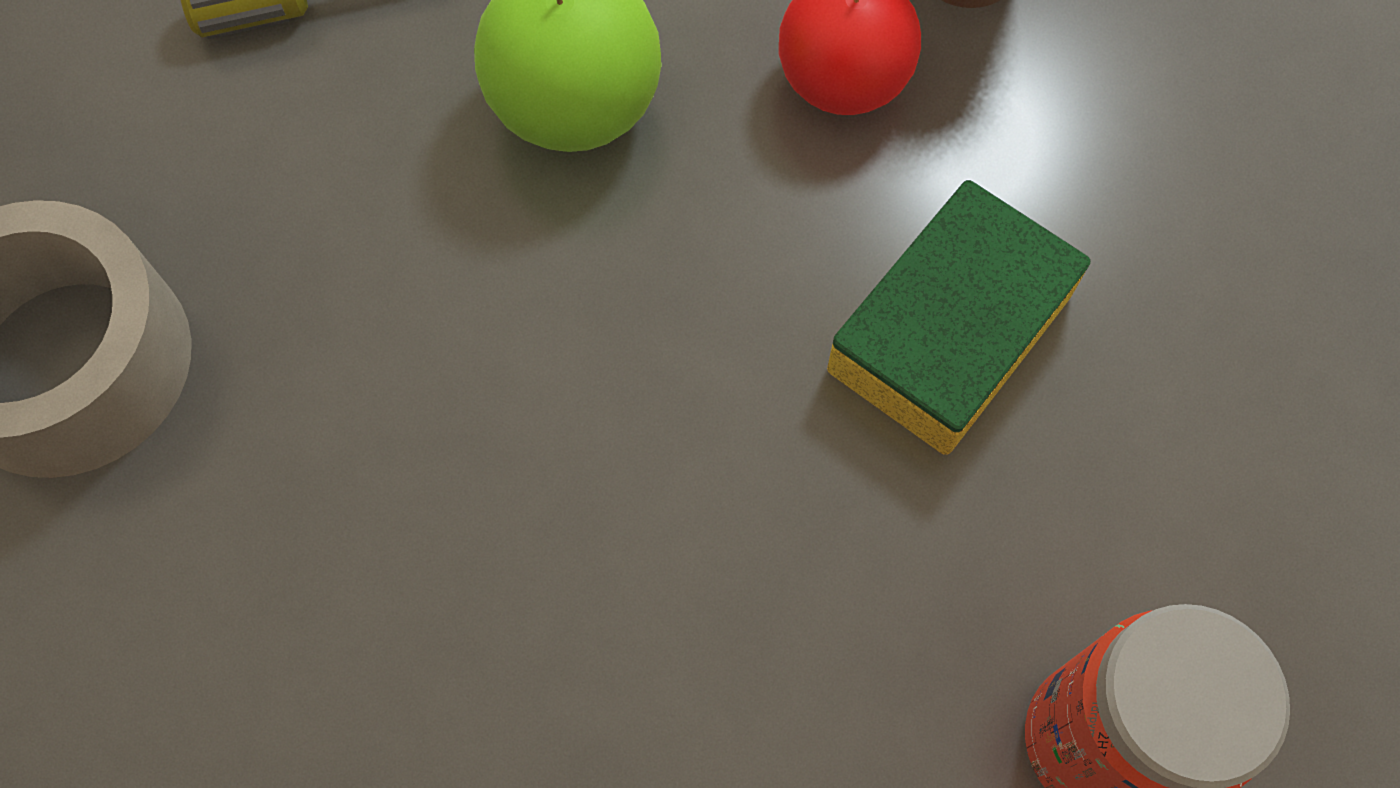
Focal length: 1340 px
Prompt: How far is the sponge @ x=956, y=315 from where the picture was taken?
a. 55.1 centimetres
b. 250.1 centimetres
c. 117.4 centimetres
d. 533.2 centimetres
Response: a.

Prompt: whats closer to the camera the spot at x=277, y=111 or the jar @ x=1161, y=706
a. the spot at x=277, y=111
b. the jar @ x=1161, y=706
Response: b.

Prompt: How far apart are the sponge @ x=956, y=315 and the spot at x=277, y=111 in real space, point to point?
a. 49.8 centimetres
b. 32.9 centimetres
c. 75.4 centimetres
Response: b.

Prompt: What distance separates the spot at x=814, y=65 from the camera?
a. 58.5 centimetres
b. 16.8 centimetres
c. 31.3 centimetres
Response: a.

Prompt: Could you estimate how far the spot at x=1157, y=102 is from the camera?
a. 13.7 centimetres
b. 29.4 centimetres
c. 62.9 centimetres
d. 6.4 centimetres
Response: c.

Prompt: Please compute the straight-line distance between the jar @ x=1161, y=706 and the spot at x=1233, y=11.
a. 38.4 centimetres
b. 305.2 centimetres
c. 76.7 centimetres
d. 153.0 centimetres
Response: a.

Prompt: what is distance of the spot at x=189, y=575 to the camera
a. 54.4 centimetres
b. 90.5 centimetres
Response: a.

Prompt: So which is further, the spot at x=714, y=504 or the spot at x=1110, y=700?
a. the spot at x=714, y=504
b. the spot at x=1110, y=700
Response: a.

